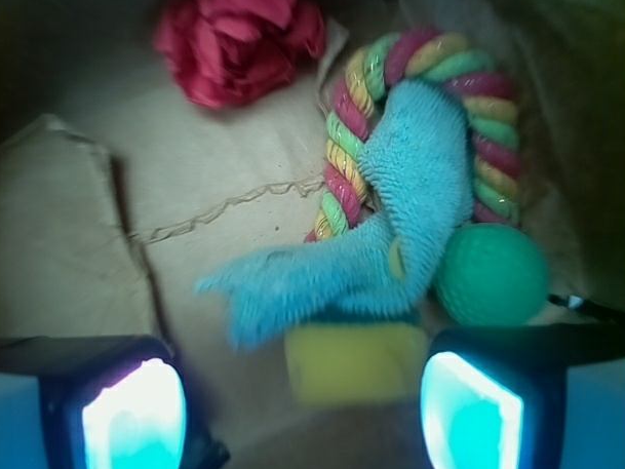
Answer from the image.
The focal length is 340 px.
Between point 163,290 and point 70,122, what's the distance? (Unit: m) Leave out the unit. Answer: 0.088
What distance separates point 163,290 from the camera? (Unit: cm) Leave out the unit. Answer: 14.2
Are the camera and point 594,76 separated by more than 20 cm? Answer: No
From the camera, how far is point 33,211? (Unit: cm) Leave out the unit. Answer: 13.6
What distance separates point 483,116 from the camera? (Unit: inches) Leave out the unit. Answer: 4.9
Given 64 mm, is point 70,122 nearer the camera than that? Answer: No
